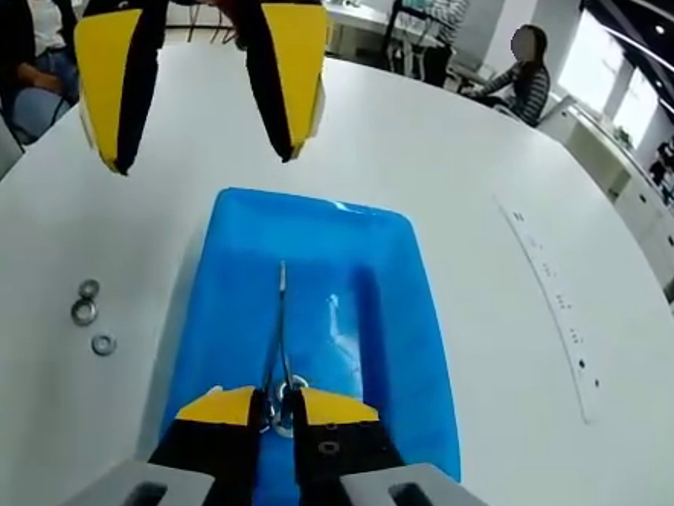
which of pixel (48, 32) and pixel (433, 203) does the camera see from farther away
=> pixel (48, 32)
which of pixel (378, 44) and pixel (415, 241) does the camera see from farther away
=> pixel (378, 44)
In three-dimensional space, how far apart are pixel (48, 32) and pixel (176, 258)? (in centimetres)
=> 137.8
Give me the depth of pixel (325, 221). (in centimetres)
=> 20.4
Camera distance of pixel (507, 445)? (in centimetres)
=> 17.4
